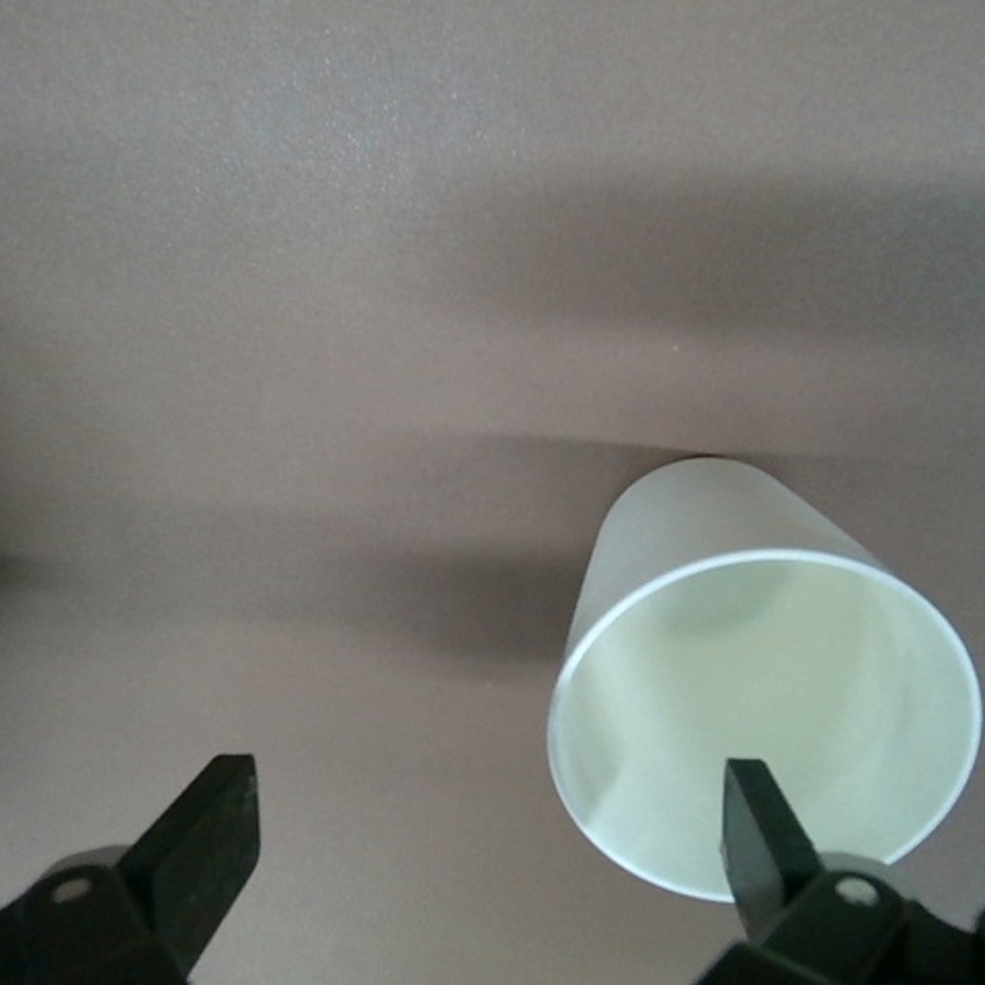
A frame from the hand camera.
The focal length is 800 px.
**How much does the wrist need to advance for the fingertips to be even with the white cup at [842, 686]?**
2.1cm

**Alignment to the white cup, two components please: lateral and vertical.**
Right: 8.0cm, up: 1.8cm

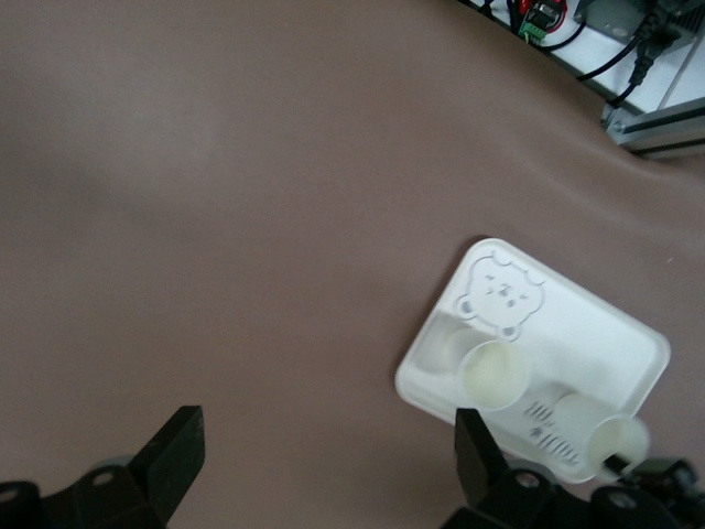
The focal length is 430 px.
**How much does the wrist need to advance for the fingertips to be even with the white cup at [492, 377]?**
31.2cm

